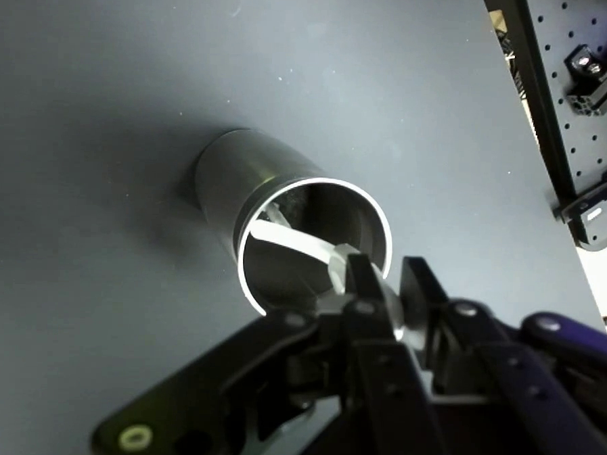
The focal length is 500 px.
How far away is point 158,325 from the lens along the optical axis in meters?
0.492

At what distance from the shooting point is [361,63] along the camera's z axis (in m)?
0.477

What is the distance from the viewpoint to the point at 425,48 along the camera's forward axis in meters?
0.490

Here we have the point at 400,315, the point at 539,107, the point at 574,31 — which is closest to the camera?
the point at 400,315

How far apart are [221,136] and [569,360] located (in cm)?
38.9

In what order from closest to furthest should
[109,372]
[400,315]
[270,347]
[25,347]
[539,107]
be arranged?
[270,347]
[400,315]
[25,347]
[109,372]
[539,107]

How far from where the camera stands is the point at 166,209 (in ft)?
1.519

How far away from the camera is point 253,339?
112 millimetres

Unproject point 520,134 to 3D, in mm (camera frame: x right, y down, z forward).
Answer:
(236, -101, 546)

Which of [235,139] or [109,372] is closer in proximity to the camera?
[235,139]

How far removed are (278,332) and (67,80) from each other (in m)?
0.383

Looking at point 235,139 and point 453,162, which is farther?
point 453,162

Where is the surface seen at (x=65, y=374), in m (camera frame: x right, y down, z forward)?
(-0.233, 0.144, 0.480)

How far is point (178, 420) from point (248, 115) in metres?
0.399

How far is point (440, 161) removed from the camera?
1.734ft

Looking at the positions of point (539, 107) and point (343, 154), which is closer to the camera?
point (343, 154)

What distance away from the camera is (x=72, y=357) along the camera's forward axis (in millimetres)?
478

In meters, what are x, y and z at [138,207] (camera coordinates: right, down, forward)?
(-0.152, -0.018, 0.456)

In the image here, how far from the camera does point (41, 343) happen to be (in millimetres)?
466

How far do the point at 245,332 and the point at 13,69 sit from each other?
0.390m

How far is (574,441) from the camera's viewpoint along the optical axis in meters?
0.075

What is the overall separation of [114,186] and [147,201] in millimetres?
31

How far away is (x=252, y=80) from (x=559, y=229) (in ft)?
1.330
